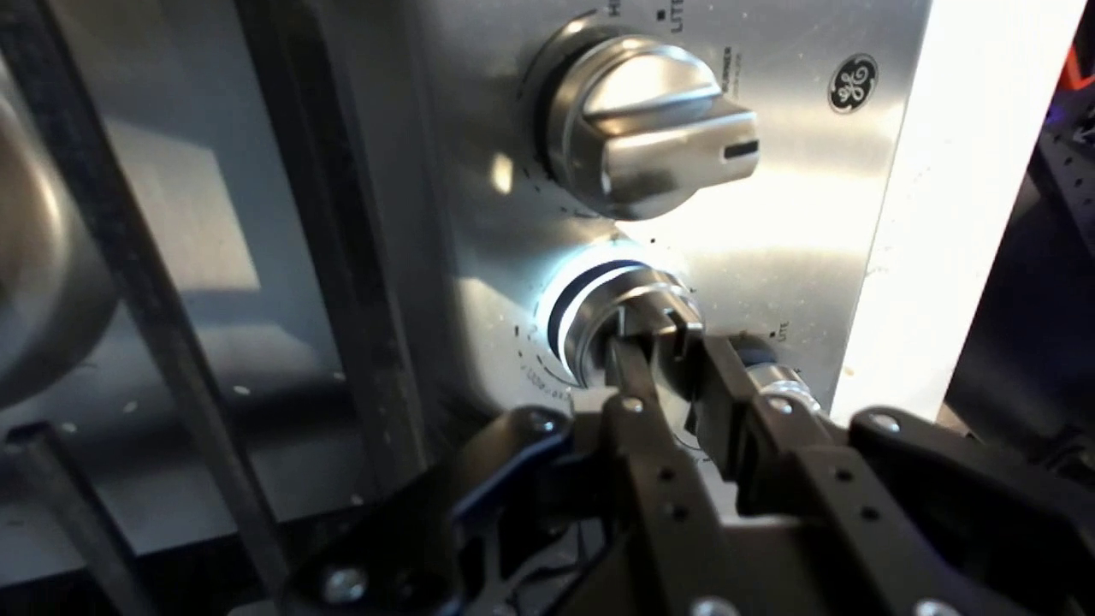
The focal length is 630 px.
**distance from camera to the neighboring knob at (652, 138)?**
13.1 centimetres.

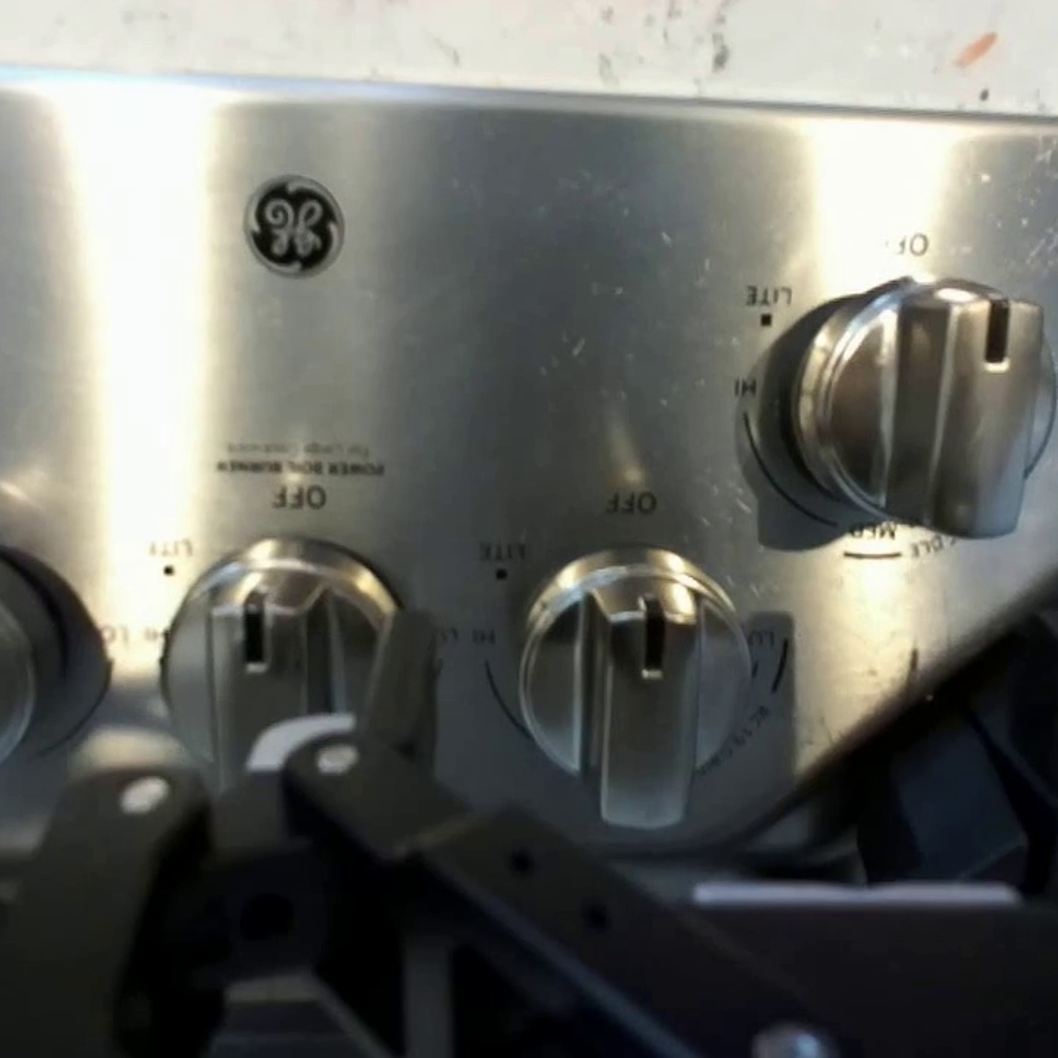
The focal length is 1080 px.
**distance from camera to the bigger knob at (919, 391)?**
17.1 centimetres.

